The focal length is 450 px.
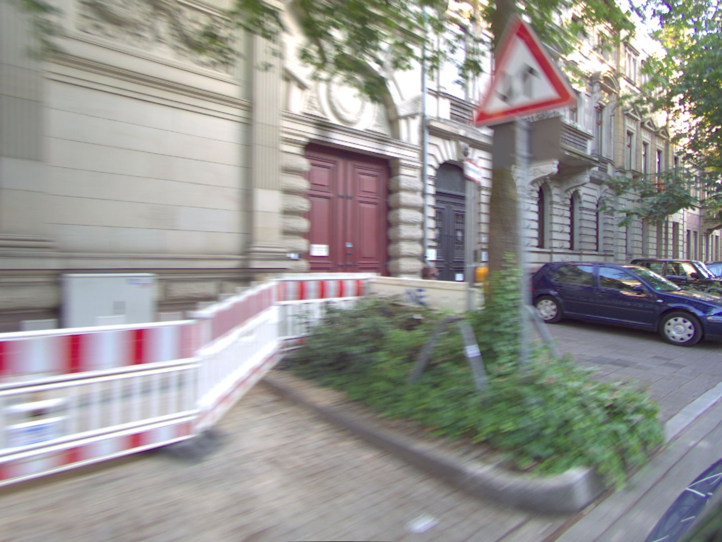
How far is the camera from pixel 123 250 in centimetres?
690

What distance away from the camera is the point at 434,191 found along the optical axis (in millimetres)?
12031

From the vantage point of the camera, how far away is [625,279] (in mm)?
10574

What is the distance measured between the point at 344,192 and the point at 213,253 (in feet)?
12.0

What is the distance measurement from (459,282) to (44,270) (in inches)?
221

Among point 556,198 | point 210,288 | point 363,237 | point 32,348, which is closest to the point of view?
point 32,348

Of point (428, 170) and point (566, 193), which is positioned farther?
point (566, 193)

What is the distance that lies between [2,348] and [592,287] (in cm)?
1040

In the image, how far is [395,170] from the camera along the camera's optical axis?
1128 centimetres

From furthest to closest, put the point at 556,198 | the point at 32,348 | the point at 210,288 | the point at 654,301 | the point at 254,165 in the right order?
the point at 556,198
the point at 654,301
the point at 254,165
the point at 210,288
the point at 32,348

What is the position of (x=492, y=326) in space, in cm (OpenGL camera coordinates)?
(268, -110, -934)

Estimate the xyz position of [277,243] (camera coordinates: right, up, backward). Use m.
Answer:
(-1.62, 0.51, -8.55)

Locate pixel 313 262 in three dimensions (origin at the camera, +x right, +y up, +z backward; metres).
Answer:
(-1.05, 0.19, -9.83)

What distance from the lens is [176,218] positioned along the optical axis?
24.5 ft

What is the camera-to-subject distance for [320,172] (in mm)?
9860

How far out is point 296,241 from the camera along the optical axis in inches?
352

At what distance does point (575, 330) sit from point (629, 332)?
977 mm

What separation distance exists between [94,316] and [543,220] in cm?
1523

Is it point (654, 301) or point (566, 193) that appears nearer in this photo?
point (654, 301)

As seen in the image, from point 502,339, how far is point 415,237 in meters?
4.09

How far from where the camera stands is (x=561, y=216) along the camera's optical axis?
55.4 feet

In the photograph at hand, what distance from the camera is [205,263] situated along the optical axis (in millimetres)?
7660

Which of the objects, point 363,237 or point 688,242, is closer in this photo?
point 363,237
